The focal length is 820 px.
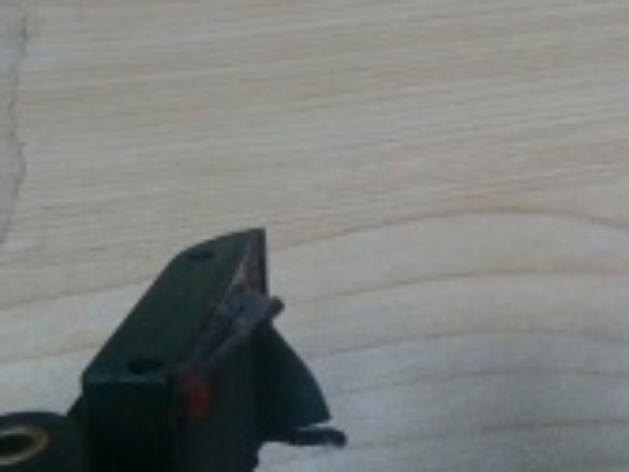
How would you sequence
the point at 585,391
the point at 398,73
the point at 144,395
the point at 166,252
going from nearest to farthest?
the point at 144,395, the point at 585,391, the point at 166,252, the point at 398,73

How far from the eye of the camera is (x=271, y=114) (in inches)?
6.87

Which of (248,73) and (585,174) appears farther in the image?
(248,73)

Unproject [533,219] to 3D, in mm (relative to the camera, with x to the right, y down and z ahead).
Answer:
(42, -3, 152)

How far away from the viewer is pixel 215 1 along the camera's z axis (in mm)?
198

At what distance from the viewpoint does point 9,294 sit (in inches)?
6.00

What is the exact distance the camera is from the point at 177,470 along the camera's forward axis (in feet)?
0.230

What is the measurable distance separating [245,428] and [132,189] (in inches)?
3.60

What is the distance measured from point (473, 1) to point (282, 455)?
118mm

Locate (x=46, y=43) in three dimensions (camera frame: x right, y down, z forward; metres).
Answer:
(-0.060, -0.043, 0.194)

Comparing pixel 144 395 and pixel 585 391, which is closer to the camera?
pixel 144 395

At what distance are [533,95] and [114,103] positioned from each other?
90 mm

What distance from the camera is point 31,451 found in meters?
0.068

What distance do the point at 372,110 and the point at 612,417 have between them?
0.266 feet

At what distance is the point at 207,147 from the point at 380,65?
0.043 meters

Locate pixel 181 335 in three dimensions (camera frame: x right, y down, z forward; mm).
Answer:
(-12, 9, 76)

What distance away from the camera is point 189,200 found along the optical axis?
6.39 inches

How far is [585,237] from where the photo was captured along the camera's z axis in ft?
0.489

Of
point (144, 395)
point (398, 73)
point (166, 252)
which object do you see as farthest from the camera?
point (398, 73)

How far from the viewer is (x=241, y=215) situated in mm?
159

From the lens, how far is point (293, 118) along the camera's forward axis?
0.569 ft

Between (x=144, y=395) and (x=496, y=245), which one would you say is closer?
(x=144, y=395)

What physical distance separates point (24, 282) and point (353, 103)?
0.074 metres
